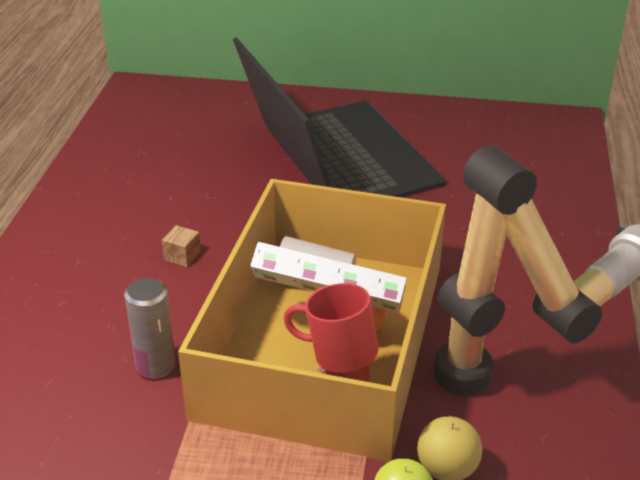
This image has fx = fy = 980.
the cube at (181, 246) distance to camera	1.4 m.
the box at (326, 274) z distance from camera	1.3 m.
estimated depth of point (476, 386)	1.2 m.
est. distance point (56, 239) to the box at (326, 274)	0.5 m.
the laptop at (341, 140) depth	1.7 m.
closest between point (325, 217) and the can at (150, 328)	The can at (150, 328).
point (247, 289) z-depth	1.4 m.
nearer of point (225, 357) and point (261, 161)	Point (225, 357).
